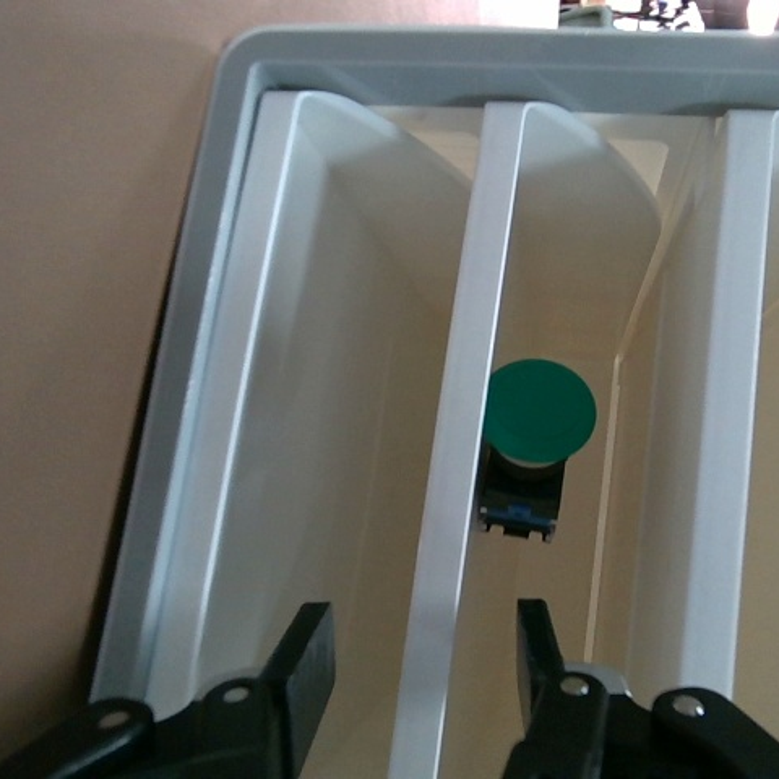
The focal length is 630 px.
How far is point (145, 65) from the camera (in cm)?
15.4
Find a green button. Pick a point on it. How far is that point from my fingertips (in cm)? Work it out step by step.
Where the fingertips would meet: at (426, 634), depth ≈ 16.4 cm
Green button: at (542, 414), depth ≈ 20.3 cm
Ahead = object depth − fingertip depth = 20.3 − 16.4 = 3.9 cm
Right of the fingertips ≈ 3.5 cm
Down from the fingertips ≈ -5.6 cm
Distance = √(ahead² + right² + down²) = √(3.9² + 3.5² + (-5.6)²) = 7.7 cm
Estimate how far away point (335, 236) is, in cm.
22.3
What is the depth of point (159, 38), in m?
0.158
